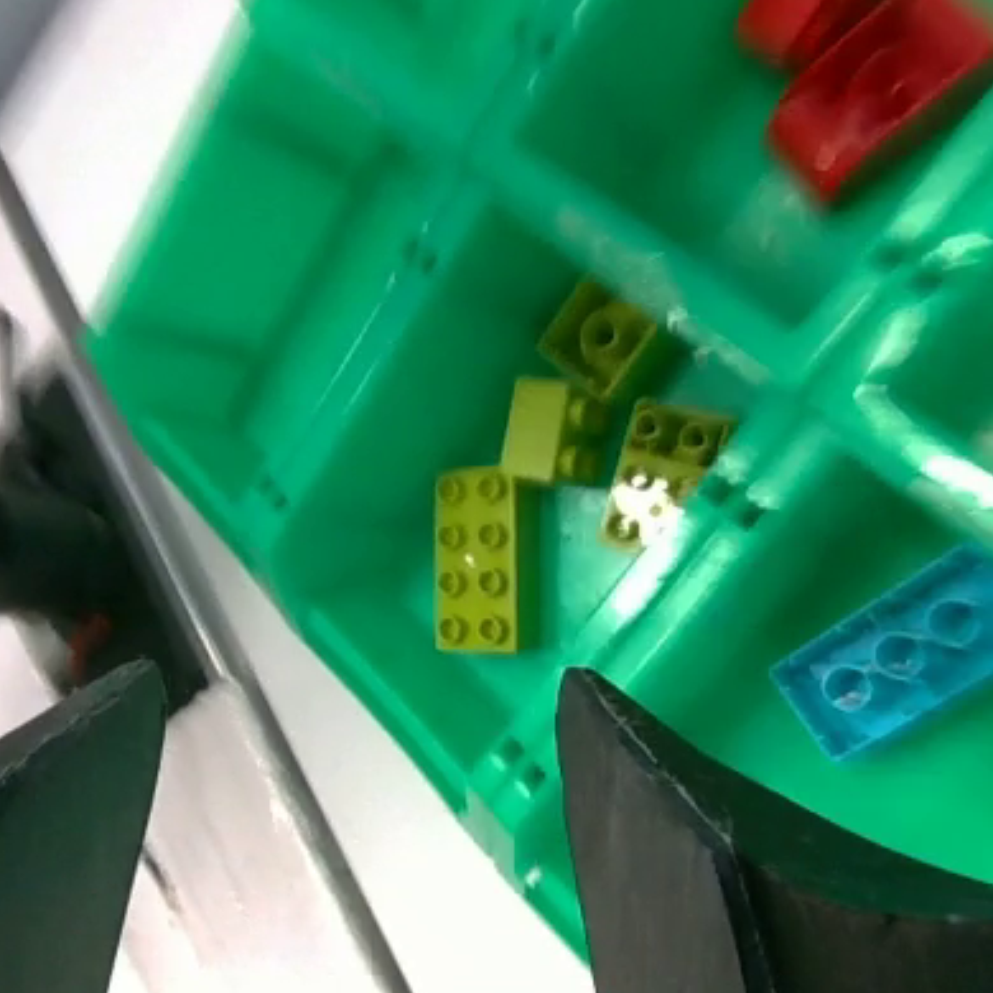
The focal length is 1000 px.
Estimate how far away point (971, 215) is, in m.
0.20
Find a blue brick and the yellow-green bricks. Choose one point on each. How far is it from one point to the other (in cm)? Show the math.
Blue brick: at (907, 653), depth: about 26.7 cm
Yellow-green bricks: at (474, 561), depth: about 34.5 cm
Difference across the image: about 11.3 cm
Depth difference = 34.5 - 26.7 = 7.8 cm
Total distance = sqrt(difference across the image^2 + depth difference^2) = sqrt(11.3^2 + 7.8^2) = 13.7 cm
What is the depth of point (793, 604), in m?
0.28
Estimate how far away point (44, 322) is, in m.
0.52
